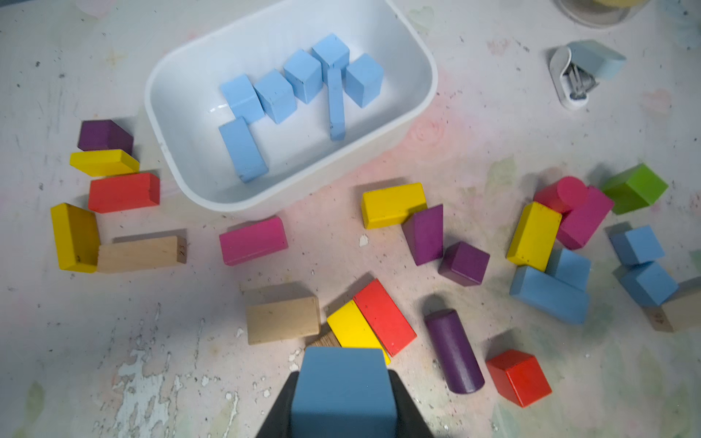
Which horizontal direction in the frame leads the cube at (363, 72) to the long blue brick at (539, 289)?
right
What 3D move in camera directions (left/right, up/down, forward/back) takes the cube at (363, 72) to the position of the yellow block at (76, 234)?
left: 270 mm, down: 159 mm, back: 28 mm
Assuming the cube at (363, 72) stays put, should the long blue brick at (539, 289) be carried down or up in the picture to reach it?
up
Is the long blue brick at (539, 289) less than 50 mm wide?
yes
